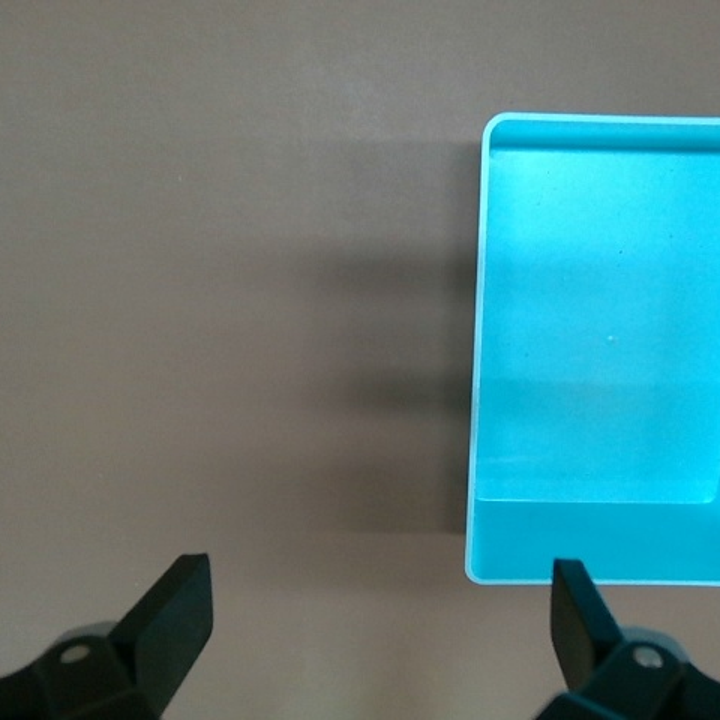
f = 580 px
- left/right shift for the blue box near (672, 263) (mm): right 207
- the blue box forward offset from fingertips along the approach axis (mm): 300
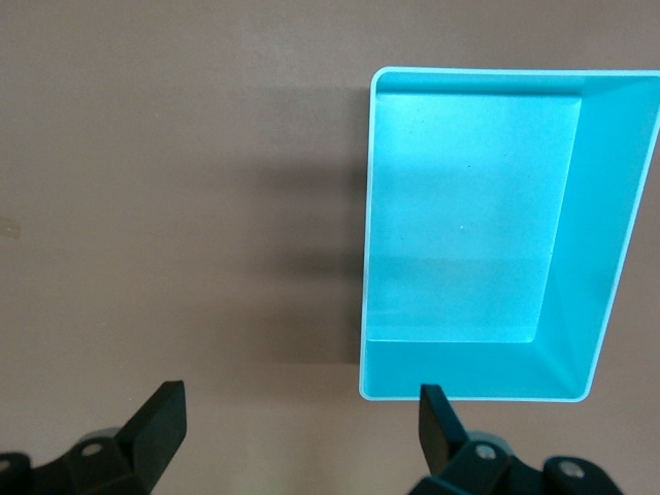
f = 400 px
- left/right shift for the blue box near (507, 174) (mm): right 207
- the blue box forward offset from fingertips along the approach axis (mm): 288
